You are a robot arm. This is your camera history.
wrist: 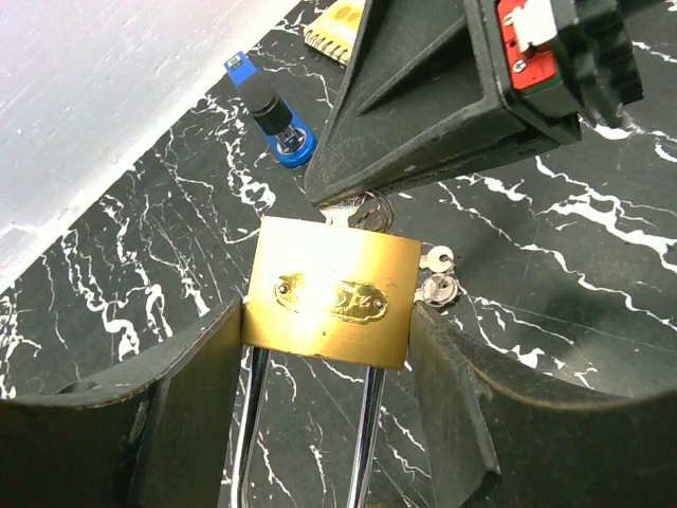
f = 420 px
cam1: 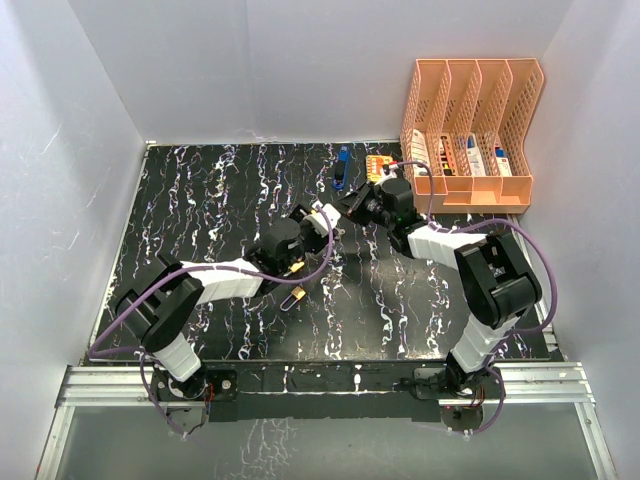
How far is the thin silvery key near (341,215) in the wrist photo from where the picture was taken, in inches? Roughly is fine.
6 inches
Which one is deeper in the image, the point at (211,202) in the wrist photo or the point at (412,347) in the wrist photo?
The point at (211,202) in the wrist photo
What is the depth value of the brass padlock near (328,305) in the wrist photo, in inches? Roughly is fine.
6 inches
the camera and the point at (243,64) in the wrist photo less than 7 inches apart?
No
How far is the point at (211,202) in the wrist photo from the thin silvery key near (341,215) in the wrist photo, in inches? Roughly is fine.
10 inches
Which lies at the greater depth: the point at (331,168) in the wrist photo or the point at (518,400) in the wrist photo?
The point at (331,168) in the wrist photo
